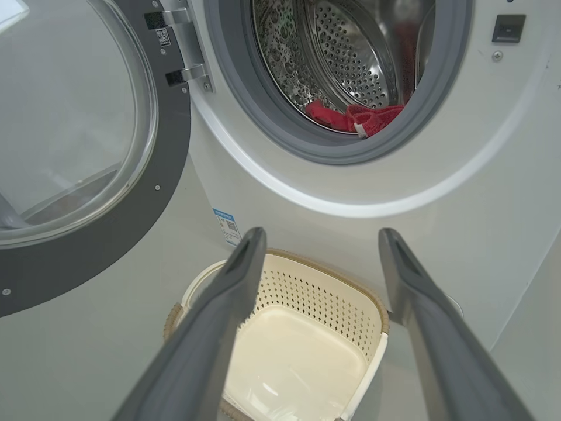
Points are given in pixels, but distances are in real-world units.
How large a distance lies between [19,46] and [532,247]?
0.56 m

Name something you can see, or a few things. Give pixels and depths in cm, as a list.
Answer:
- steel drum (346, 59): 64.3 cm

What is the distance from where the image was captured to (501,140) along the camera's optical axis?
0.24m

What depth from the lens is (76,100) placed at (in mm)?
340

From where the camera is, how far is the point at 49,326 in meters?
0.62

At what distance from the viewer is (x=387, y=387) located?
0.41m

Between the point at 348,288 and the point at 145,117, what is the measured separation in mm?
359

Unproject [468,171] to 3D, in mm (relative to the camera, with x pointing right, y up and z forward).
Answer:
(191, 40, 273)

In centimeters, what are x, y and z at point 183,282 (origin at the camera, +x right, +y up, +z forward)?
(-21.0, -15.6, 65.4)

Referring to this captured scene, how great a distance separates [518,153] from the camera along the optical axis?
234mm

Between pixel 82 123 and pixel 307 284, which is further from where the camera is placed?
pixel 307 284

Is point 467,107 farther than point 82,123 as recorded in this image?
No

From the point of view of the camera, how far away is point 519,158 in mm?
236

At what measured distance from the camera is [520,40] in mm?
202

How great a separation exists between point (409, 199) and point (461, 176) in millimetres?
72

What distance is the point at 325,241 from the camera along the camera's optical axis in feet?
1.53

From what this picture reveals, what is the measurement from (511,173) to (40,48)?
1.574 ft

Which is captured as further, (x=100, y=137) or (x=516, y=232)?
(x=100, y=137)
